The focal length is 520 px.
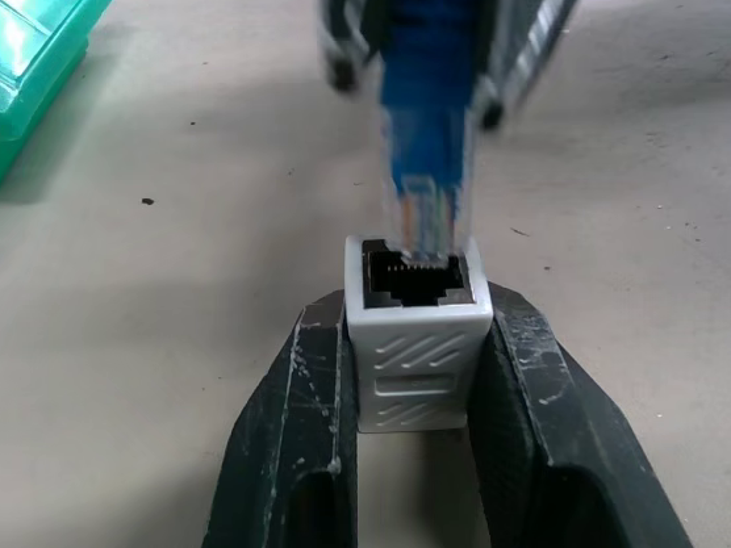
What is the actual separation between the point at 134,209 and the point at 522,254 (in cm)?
9.9

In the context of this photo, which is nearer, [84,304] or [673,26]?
[84,304]

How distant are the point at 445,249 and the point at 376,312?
0.043 ft

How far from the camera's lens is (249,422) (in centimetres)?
6.4

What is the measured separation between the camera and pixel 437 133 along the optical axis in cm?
6.5

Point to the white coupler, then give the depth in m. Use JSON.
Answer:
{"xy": [414, 371], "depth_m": 0.078}

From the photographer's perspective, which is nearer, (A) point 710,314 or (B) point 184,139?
(A) point 710,314

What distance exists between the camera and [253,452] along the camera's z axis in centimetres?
6.0

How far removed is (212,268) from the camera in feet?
0.385

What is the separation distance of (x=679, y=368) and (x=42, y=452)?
11.6 cm

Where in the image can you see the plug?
(427, 208)

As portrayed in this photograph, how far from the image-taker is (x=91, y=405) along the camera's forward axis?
3.79 inches

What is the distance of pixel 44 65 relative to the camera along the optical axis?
15.5cm

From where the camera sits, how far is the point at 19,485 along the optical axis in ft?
0.287

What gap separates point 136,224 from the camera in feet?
0.431

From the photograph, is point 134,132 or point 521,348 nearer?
point 521,348

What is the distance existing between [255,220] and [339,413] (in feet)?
0.247

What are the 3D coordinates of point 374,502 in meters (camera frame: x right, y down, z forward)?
(0.001, 0.036, 0.081)

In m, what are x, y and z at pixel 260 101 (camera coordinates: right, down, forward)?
(-0.034, -0.056, 0.169)
